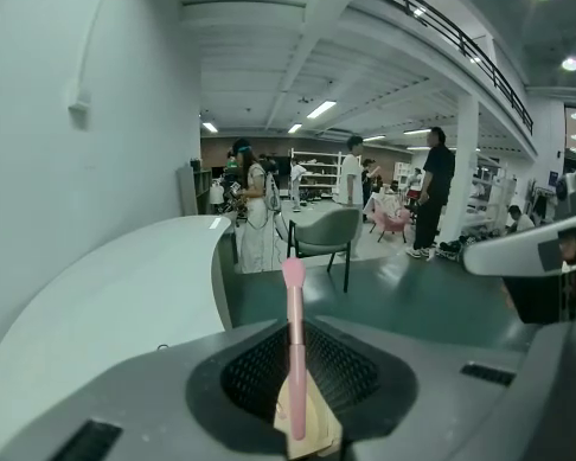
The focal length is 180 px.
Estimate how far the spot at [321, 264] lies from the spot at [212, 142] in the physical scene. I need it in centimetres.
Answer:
It comes to 484 centimetres.
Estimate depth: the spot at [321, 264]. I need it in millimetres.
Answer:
The spot at [321, 264] sits about 2041 millimetres away.
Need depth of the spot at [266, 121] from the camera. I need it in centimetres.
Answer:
About 453 centimetres.
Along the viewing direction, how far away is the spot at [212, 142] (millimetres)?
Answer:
Maybe 4796 millimetres.
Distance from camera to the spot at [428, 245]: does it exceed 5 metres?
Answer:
No
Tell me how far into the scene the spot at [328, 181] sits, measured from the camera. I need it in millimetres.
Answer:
It's roughly 4972 millimetres from the lens.
